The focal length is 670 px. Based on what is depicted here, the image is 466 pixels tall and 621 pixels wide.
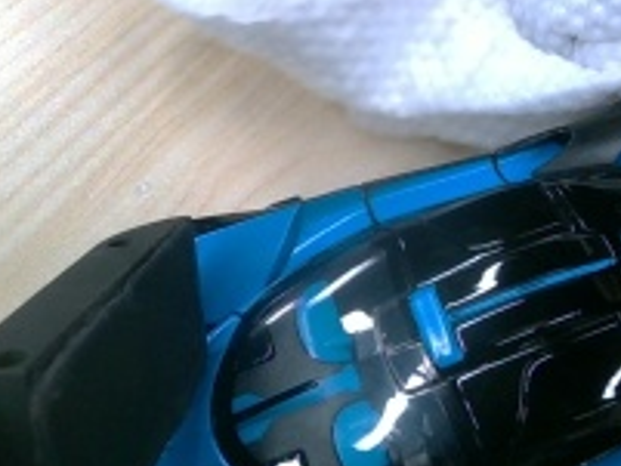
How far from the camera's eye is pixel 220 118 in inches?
6.00

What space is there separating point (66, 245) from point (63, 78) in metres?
0.043

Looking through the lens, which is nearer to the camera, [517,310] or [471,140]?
[517,310]

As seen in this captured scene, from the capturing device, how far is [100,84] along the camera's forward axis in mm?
159

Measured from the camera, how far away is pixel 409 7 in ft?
0.423

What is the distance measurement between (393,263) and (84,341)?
0.128ft

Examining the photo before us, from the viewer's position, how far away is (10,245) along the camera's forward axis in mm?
141

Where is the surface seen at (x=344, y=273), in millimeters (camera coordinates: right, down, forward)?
(5, 5, 92)

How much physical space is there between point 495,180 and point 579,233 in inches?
0.77

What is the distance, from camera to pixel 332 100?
15.3cm

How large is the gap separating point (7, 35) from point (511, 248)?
13.2 centimetres

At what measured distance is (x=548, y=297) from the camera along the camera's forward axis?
0.084m

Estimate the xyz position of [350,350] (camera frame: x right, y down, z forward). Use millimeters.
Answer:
(6, 15, 88)

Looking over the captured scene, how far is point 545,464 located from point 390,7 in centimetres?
8.8

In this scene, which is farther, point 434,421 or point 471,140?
point 471,140

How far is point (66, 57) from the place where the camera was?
16.3 centimetres

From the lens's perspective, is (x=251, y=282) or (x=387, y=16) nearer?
(x=251, y=282)

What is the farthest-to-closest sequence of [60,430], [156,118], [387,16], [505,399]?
1. [156,118]
2. [387,16]
3. [505,399]
4. [60,430]

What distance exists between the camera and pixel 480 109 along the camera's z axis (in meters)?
0.124

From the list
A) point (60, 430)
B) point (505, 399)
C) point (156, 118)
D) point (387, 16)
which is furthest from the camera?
point (156, 118)

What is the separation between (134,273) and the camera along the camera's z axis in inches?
3.08

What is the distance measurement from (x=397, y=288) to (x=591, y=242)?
0.031 metres

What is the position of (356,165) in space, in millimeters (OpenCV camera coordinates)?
(10, -15, 144)
